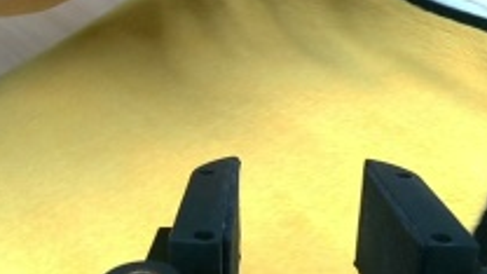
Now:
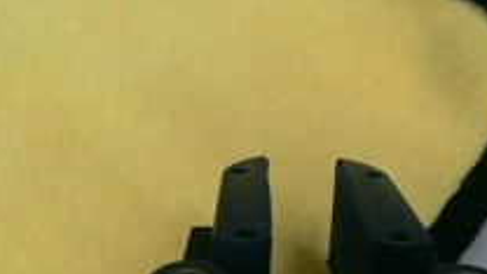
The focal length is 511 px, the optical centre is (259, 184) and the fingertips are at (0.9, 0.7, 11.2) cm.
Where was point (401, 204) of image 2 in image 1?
[439, 206]
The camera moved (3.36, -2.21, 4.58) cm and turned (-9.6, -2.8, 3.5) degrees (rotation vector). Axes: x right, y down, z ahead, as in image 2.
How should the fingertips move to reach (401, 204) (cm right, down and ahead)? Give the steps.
Match in image 1: (439, 206)
Lens distortion: small
With the camera's turn undone = (439, 206) rotated by (9.6, 2.8, -3.5) degrees = (468, 107)
Parallax in y = 107 - 204 = -97 px
Pixels from centre = 107 - 184 = -77 px
Depth = (focal length × move down - pixels from centre × move ahead) / parallax = (511 × (-2.21) - (-77) × 4.58) / (-97) = (-1129.31 - (-352.66)) / (-97) = -776.65 / (-97) = 8.0 cm
Right of the camera = (x - centre x) × depth / focal length = (401 - 259) × 8.0 / 511 = 2.2 cm
Down from the camera = (y - centre y) × depth / focal length = (204 - 184) × 8.0 / 511 = 0.3 cm
Offset = (right, down, depth) - fingertips = (2.2, 0.3, 8.0) - (0.9, 0.7, 11.2) = (1.3, -0.4, -3.2) cm
If I closed now, would that point be between the fingertips? maybe
